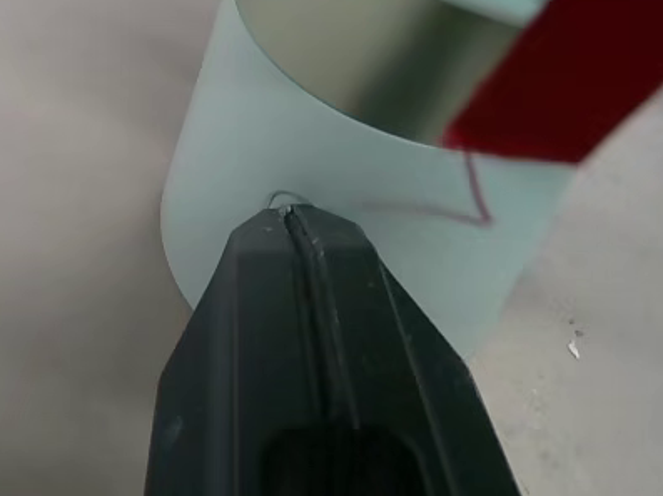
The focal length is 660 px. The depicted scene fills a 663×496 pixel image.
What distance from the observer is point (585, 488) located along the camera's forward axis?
15.1 centimetres

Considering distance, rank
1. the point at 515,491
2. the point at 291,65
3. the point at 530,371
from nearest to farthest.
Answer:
the point at 515,491 → the point at 291,65 → the point at 530,371

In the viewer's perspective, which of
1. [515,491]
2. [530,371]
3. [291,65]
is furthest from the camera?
[530,371]

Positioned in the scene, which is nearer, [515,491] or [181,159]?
[515,491]

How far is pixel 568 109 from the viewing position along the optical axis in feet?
0.296

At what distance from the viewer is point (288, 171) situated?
0.355ft

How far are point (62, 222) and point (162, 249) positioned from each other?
25mm

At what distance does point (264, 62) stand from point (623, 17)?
0.051 m

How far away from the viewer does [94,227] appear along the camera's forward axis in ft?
0.494

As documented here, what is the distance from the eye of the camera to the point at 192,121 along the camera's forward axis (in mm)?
127

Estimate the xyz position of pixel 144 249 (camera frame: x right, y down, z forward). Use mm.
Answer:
(-44, 0, 150)

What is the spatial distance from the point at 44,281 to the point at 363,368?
9.9 cm

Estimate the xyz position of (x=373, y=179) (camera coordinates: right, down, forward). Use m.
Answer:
(0.006, -0.011, 0.104)

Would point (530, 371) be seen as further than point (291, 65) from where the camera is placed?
Yes

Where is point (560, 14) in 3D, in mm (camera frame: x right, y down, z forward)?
(27, -27, 77)

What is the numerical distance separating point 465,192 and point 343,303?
45 mm

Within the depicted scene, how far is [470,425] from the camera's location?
6.4 cm

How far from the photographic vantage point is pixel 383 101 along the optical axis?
0.315 feet

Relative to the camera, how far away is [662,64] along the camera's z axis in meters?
0.081

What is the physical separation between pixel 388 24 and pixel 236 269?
4.2 centimetres

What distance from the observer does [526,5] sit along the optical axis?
73mm

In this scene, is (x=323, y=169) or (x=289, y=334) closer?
(x=289, y=334)

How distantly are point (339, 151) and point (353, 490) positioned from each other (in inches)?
2.14
